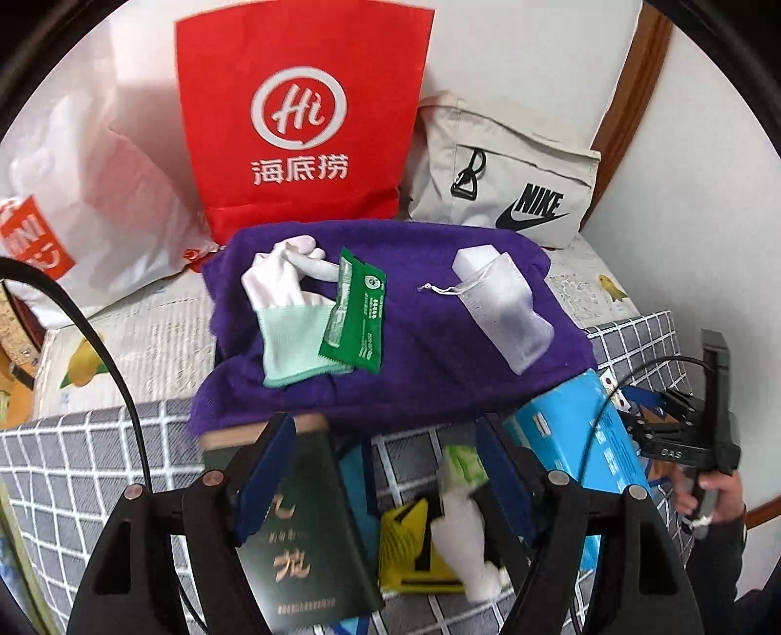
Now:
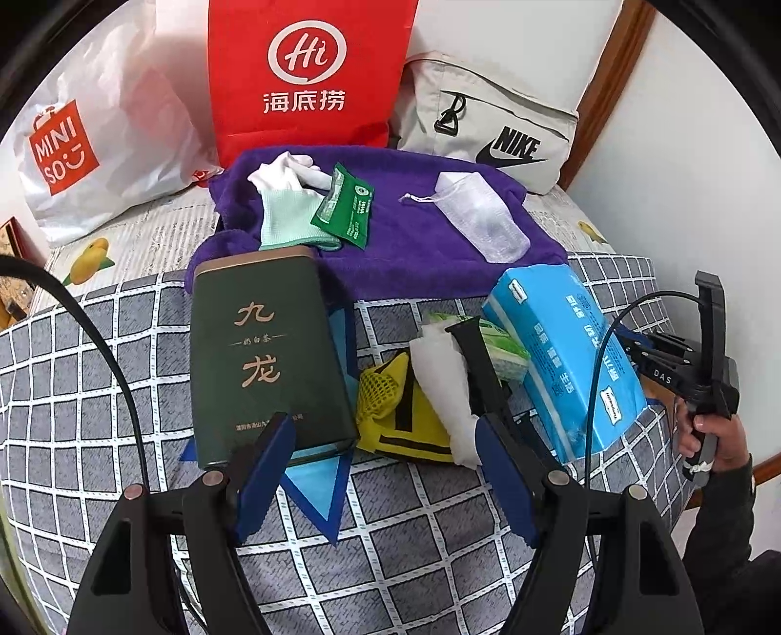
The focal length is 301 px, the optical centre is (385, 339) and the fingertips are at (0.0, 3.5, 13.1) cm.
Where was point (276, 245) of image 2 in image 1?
[282, 379]
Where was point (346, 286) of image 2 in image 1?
[361, 425]
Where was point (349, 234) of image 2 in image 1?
[361, 355]
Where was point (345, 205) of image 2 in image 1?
[355, 312]
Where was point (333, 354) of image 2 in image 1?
[354, 536]
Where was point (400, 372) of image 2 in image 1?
[419, 527]
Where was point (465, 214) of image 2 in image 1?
[490, 310]
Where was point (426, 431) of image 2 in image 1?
[443, 570]
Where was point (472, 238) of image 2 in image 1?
[496, 340]
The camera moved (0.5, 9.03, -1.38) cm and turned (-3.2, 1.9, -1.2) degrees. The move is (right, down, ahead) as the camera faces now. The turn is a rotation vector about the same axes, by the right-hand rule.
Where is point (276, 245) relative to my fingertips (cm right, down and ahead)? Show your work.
Match in image 1: (282, 379)
Lens distortion: too large to triangulate
Depth: about 21.9 cm
Right of the camera: about -8.6 cm
Down from the camera: about -7.4 cm
From the fingertips = (right, down, depth) - fingertips = (-8.6, -7.4, 21.9) - (0.0, 3.5, 13.1) = (-8.6, -10.9, 8.8) cm
Between the fingers? no
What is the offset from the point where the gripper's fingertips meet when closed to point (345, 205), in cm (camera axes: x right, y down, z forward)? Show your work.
Match in image 1: (355, 312)
Lens distortion: too large to triangulate
Depth: about 26.1 cm
Right of the camera: about -3.7 cm
Down from the camera: about -12.5 cm
From the fingertips = (right, down, depth) - fingertips = (-3.7, -12.5, 26.1) - (0.0, 3.5, 13.1) = (-3.7, -16.0, 13.0) cm
Between the fingers? no
